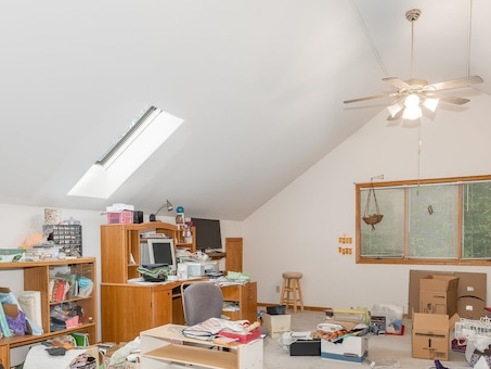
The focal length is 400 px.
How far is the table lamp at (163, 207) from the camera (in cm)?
537.3
